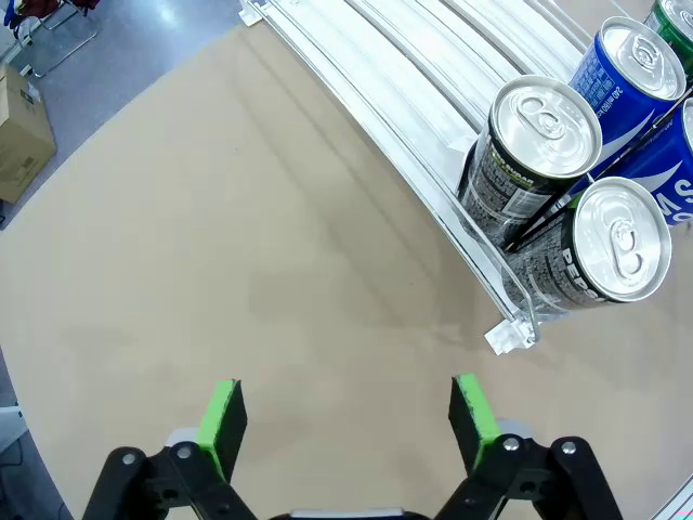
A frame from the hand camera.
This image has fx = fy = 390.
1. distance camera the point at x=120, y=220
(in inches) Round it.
Looks like 12 in.
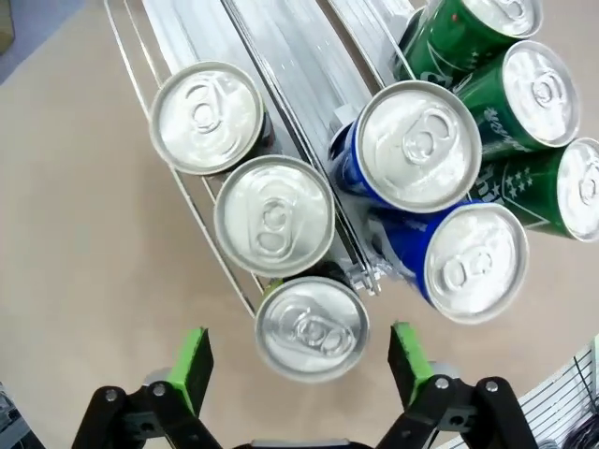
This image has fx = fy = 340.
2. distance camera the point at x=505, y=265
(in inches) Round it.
Looks like 5 in.
